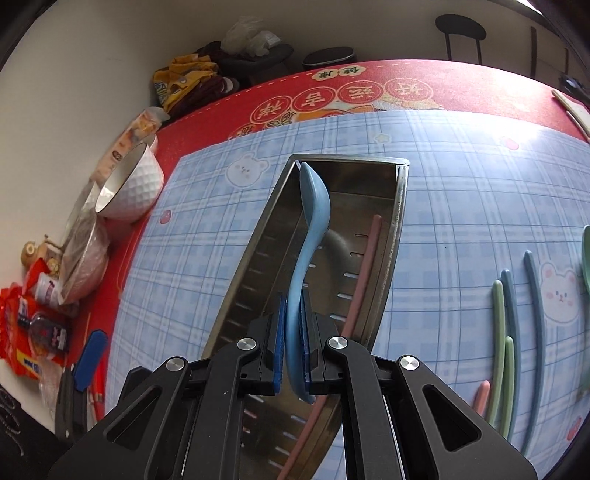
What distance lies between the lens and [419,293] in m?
0.14

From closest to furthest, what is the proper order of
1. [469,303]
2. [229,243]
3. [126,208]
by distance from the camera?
[469,303] < [229,243] < [126,208]

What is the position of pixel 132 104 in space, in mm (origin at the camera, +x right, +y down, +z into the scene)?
(-581, -519, 565)

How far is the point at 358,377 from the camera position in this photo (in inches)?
2.34

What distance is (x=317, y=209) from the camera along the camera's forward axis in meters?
0.13

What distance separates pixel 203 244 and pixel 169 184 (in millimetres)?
176

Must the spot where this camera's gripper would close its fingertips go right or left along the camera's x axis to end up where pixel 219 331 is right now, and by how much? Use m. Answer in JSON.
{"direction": "left", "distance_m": 0.046}

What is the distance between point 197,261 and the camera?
22.5cm

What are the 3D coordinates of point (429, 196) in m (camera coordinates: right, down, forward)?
(0.116, -0.041, 0.162)

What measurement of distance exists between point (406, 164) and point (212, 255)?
192 millimetres

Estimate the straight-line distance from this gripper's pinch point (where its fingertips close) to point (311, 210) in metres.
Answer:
0.06

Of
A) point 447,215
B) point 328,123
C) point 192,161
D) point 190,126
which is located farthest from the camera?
point 190,126

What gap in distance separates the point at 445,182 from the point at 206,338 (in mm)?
252

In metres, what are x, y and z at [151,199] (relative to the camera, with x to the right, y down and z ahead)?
(-0.226, -0.075, 0.314)

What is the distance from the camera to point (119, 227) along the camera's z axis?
0.36 m

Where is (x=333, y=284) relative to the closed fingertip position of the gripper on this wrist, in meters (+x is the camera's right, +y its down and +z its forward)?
(0.029, -0.008, 0.033)

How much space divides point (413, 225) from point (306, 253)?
0.10m

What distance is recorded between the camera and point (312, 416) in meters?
0.12

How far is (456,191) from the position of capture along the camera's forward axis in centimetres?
15.3

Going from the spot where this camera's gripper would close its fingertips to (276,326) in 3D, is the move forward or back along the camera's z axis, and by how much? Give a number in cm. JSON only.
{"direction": "back", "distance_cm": 4.0}

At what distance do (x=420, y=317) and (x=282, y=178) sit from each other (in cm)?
14.4

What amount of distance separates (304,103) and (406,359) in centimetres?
34.0

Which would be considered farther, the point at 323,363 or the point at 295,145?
the point at 295,145

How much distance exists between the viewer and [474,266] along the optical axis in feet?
0.41

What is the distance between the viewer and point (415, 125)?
0.20 meters

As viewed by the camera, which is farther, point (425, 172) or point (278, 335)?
point (425, 172)

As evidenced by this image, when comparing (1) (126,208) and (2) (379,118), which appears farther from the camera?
(1) (126,208)
